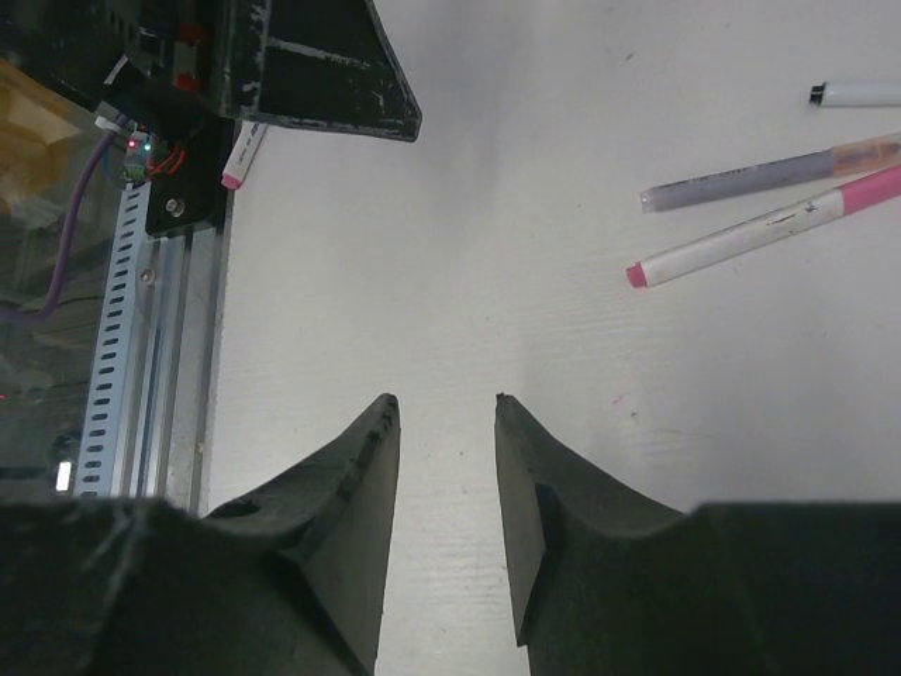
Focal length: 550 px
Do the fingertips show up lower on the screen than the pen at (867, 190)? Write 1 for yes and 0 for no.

1

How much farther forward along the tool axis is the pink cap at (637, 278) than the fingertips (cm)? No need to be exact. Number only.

11

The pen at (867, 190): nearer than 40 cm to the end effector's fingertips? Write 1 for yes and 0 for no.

1

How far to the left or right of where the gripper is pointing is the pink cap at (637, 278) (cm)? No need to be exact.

right 9

